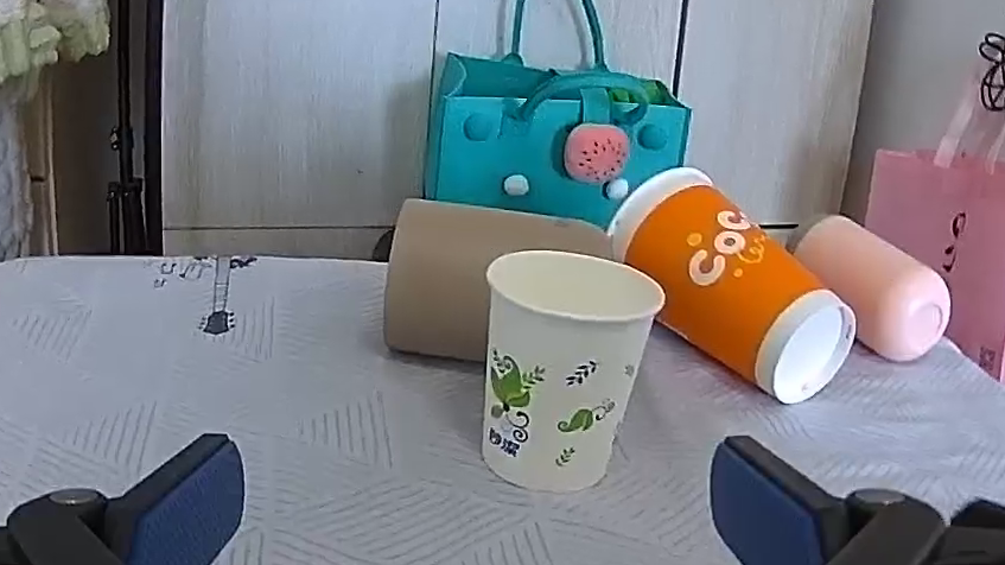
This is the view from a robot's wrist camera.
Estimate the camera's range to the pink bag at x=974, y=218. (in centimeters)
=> 96.3 cm.
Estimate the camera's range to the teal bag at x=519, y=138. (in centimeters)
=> 96.3 cm.
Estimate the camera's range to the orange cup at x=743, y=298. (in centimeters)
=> 42.3 cm.
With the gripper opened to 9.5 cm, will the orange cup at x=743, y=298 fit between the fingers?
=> Yes.
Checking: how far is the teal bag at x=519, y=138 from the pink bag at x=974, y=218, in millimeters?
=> 575 mm.
